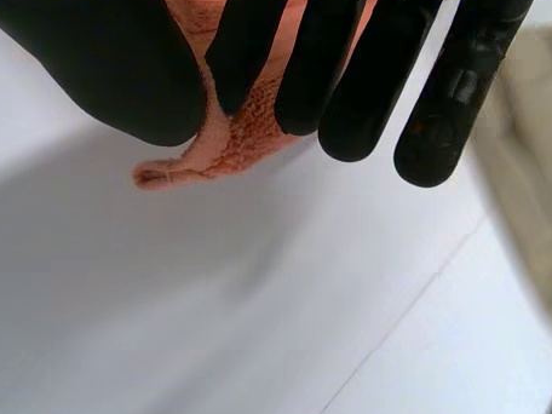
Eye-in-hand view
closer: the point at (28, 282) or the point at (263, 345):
The point at (28, 282)
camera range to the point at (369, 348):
27 cm
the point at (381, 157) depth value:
30 cm
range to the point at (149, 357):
21 cm
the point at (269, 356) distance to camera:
23 cm
